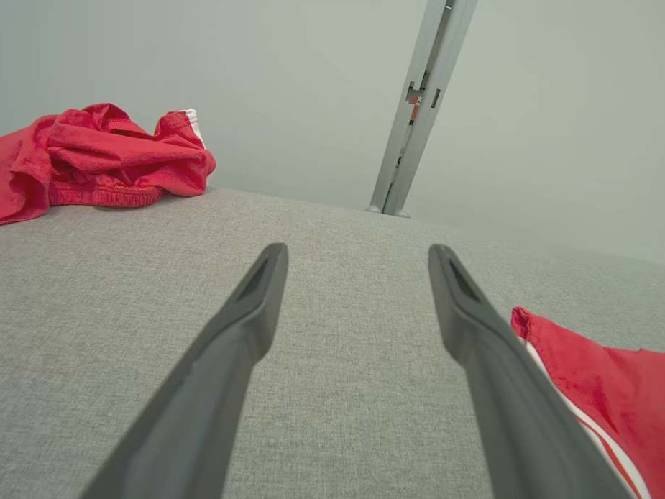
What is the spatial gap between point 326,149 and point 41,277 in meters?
0.516

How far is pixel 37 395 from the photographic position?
188mm

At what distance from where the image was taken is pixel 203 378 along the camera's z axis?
65 mm

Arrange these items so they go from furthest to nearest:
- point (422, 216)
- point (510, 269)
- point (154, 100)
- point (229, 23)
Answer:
point (422, 216)
point (154, 100)
point (229, 23)
point (510, 269)

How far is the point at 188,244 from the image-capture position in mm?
311

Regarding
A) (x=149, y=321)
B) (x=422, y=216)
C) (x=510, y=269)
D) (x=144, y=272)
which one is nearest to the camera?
(x=149, y=321)

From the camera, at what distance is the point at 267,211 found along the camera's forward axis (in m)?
0.394

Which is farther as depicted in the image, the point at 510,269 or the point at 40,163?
the point at 510,269

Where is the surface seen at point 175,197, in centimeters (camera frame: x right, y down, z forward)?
(-16.8, -5.7, 37.9)

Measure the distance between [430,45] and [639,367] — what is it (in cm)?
56.5

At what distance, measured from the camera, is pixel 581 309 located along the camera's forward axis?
0.344m

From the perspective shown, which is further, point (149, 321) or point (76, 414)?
point (149, 321)

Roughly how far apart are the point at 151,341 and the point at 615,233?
104.3 cm

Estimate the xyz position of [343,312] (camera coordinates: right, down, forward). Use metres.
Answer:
(0.009, 0.049, 0.276)

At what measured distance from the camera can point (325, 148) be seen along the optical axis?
67.7 cm

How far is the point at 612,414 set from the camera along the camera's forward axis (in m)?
0.204

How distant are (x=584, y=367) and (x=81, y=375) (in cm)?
30.9

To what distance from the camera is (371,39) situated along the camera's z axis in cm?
57.3

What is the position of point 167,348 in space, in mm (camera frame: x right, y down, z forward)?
(-102, 62, 223)

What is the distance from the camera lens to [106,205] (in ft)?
1.082

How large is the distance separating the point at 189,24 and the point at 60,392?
57.2 centimetres

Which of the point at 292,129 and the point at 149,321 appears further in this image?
the point at 292,129

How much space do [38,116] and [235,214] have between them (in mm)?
522
